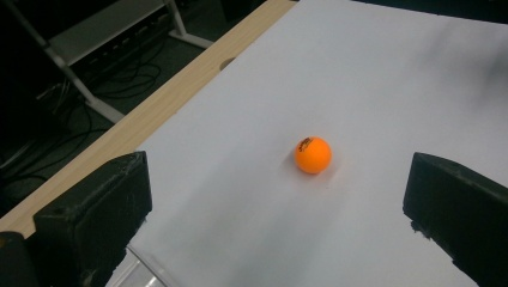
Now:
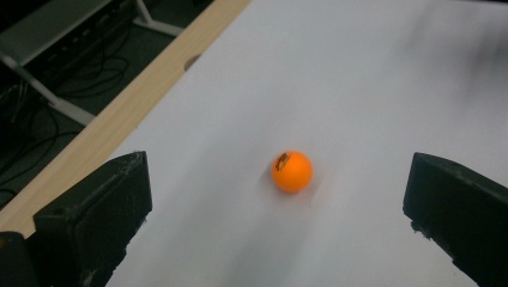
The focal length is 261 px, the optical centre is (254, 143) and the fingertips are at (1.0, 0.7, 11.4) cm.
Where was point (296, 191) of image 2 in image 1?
[316, 173]
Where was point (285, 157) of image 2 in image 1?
[308, 140]
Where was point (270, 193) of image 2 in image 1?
[292, 173]
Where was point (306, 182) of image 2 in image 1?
[325, 164]
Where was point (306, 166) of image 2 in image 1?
[325, 150]
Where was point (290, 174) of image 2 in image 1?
[311, 156]
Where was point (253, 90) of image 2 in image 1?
[281, 88]
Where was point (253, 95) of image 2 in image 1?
[281, 92]
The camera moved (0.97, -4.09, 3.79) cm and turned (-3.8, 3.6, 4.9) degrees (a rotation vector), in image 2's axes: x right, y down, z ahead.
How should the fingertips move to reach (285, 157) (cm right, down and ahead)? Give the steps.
In image 1: (308, 140)
Lens distortion: small
Without the rotation = (308, 140) rotated by (3.8, -3.6, -4.9) degrees = (290, 119)
Disparity in y = 119 - 157 = -38 px
Pixels from centre = 119 - 143 = -24 px
Depth = (focal length * move down - pixels from centre * move ahead) / disparity = (261 * (-4.09) - (-24) * 3.79) / (-38) = (-1067.49 - (-90.96)) / (-38) = -976.53 / (-38) = 25.7 cm
Right of the camera = (x - centre x) * depth / focal length = (285 - 254) * 25.7 / 261 = 3.1 cm
Down from the camera = (y - centre y) * depth / focal length = (157 - 143) * 25.7 / 261 = 1.4 cm
From the fingertips = (right, down, depth) - fingertips = (3.1, 1.4, 25.7) - (1.0, 0.7, 11.4) = (2.1, 0.7, 14.3) cm
Between the fingers? no
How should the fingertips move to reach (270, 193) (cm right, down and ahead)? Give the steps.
In image 1: (292, 173)
Lens distortion: small
Without the rotation = (292, 173) rotated by (3.8, -3.6, -4.9) degrees = (277, 153)
Disparity in y = 153 - 193 = -40 px
Pixels from centre = 153 - 143 = 10 px
Depth = (focal length * move down - pixels from centre * move ahead) / disparity = (261 * (-4.09) - 10 * 3.79) / (-40) = (-1067.49 - 37.9) / (-40) = -1105.39 / (-40) = 27.6 cm
Right of the camera = (x - centre x) * depth / focal length = (270 - 254) * 27.6 / 261 = 1.7 cm
Down from the camera = (y - centre y) * depth / focal length = (193 - 143) * 27.6 / 261 = 5.3 cm
From the fingertips = (right, down, depth) - fingertips = (1.7, 5.3, 27.6) - (1.0, 0.7, 11.4) = (0.7, 4.6, 16.2) cm
Between the fingers? no
